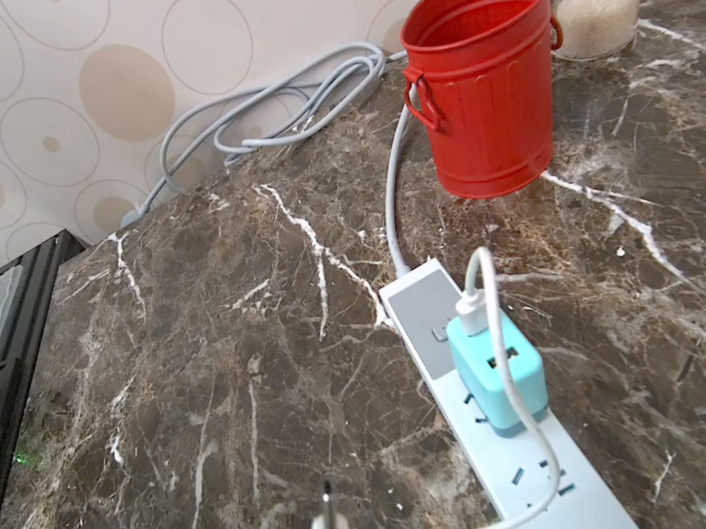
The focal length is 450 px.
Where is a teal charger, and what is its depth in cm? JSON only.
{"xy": [471, 349], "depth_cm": 19.1}
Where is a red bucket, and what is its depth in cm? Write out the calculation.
Position in the image: (480, 140)
Opposite edges: (407, 84), (551, 76)
Size in pixels = sqrt((551 - 407)^2 + (84 - 76)^2) = 144 px
Real size: about 9.3 cm
Depth = focal length * real size / size in pixels = 450 * 9.3 / 144 = 29.1 cm
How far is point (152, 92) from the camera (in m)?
0.542
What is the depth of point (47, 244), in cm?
60.9
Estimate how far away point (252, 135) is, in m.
0.593
